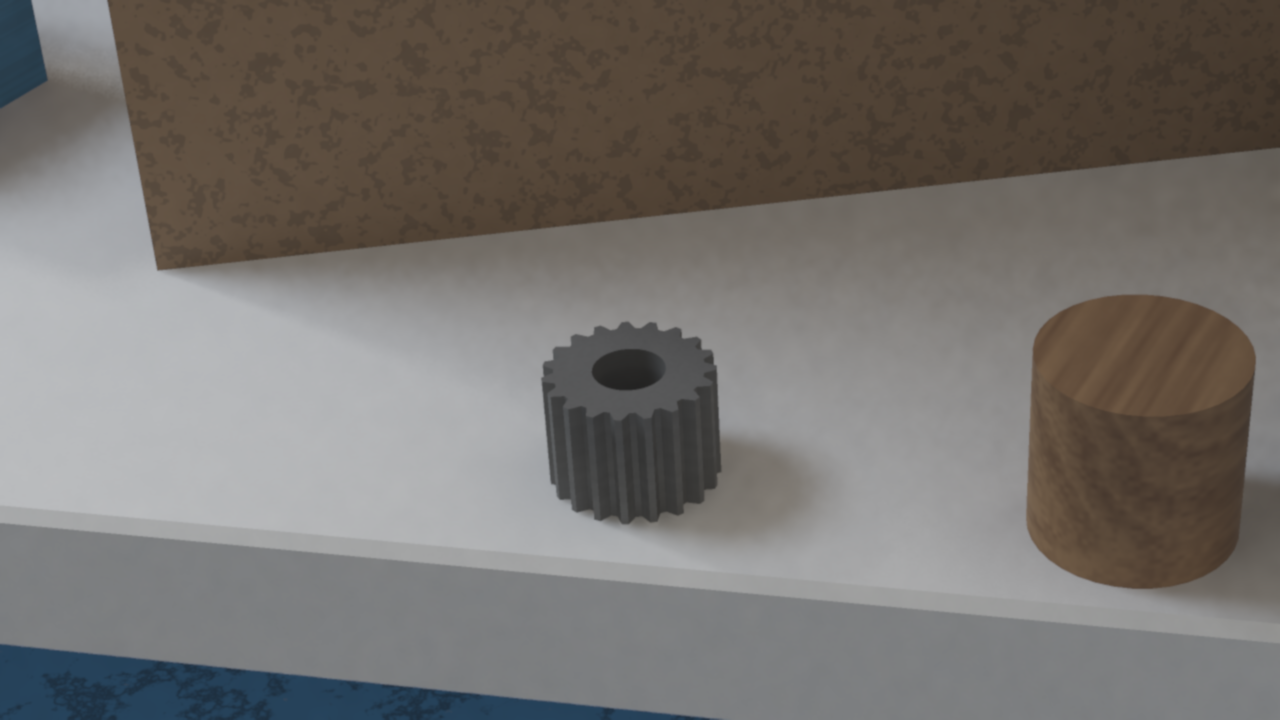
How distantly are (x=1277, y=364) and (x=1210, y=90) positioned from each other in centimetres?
7.2

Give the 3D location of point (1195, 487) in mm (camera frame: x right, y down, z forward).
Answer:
(81, 19, 372)

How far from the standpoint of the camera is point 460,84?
45.9 centimetres

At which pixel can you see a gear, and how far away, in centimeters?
(632,422), 39.3 centimeters

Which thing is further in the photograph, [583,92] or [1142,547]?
[583,92]

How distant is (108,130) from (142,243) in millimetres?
48

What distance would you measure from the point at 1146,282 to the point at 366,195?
14.1cm

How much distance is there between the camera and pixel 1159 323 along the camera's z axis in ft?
1.260

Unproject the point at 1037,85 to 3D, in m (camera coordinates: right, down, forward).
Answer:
(0.074, -0.051, 0.474)

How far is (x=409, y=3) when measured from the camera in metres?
0.449

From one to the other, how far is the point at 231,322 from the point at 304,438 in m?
0.041

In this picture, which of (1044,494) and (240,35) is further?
(240,35)

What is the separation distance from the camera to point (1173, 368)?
0.374 m

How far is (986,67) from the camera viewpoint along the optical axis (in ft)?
1.545

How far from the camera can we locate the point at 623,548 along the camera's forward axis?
0.396 meters

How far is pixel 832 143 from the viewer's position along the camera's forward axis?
0.476m

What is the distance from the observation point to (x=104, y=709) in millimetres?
1288

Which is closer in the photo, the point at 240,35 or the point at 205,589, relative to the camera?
the point at 205,589
